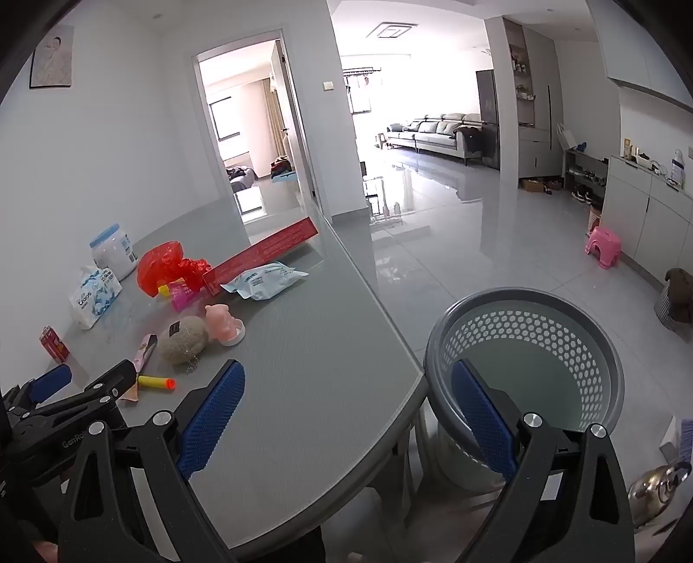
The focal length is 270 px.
Q1. If you stretched a string from the spot at pixel column 162, row 407 straight to the spot at pixel column 468, row 180, how long would it be? In feet, please. Format: JSON
A1. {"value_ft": 12.7}

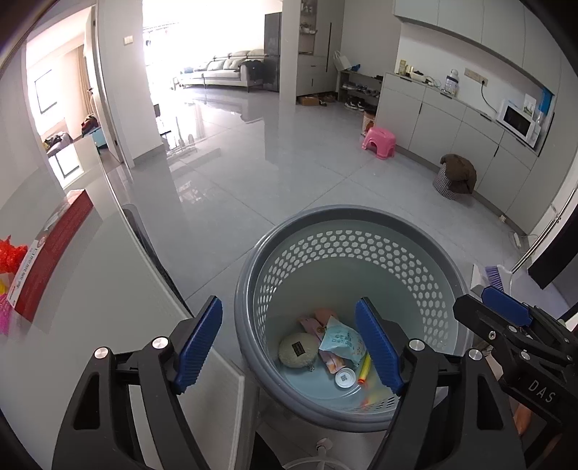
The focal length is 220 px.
Q2. If you stretched a string from the spot at pixel column 268, row 112 straight to the spot at pixel column 368, row 117, how long would it be? In feet, please. Format: JSON
A2. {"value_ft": 4.4}

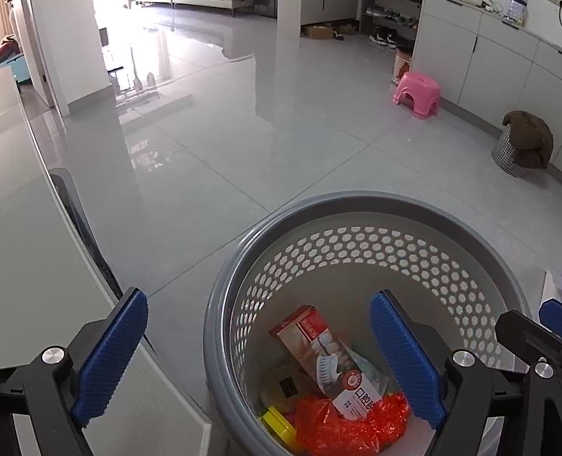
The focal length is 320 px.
Q3. If you stretched a string from the spot at pixel column 193, row 11 straight to the spot at pixel column 358, row 408, how long would it be? In feet, please. Format: JSON
A3. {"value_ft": 17.8}

